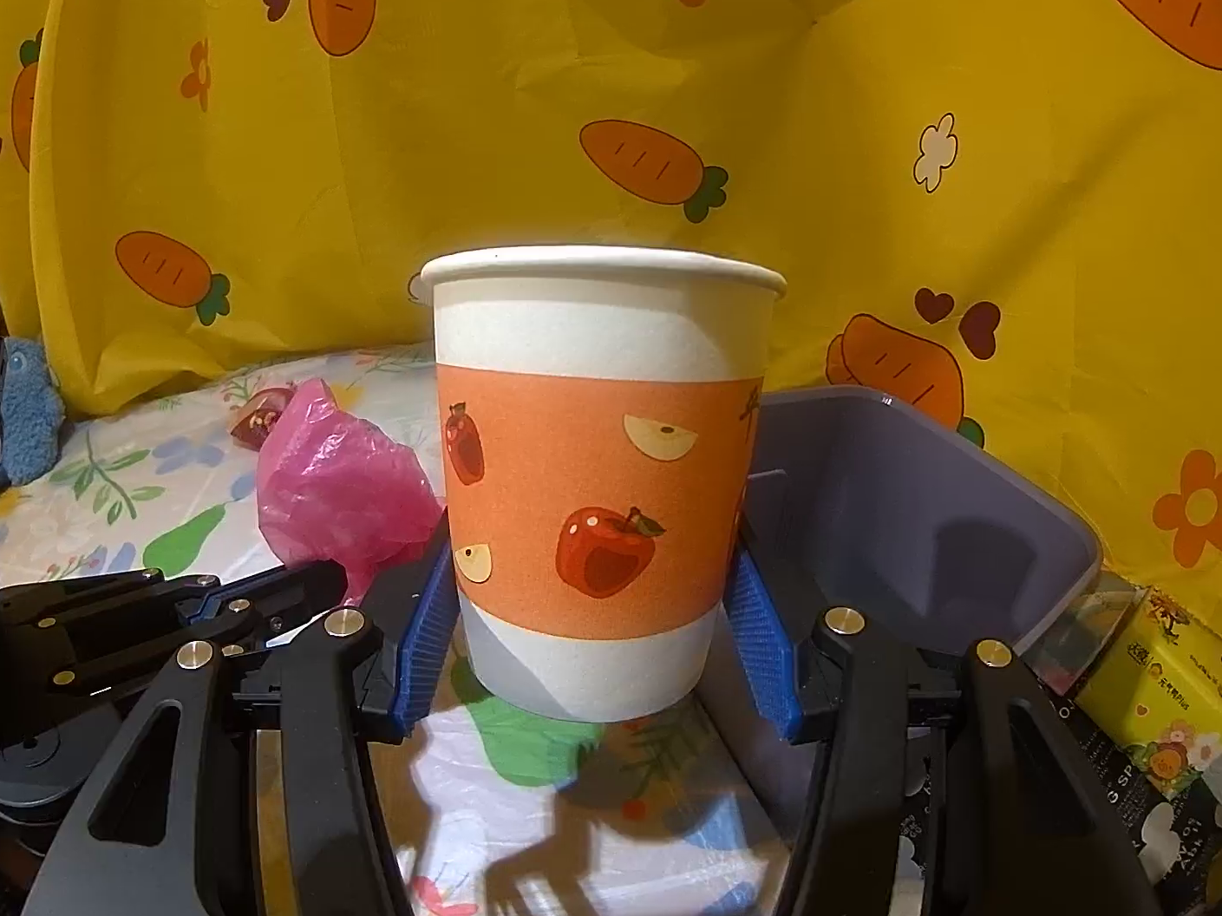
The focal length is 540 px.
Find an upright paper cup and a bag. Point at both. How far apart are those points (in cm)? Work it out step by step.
Upright paper cup: pixel (595, 481), depth ≈ 7.7 cm
Bag: pixel (335, 490), depth ≈ 15.2 cm
Gap in the image plane ≈ 8.2 cm
Depth gap = 15.2 − 7.7 = 7.5 cm
Straight-line distance = √(gap in the image plane² + depth gap²) = √(8.2² + 7.5²) = 11.1 cm
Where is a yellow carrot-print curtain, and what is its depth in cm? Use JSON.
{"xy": [595, 82], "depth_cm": 48.3}
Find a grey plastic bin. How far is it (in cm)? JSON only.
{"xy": [942, 507], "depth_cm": 30.6}
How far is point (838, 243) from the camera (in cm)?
48.9
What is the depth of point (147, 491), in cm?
35.5
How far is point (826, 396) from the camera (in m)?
0.359
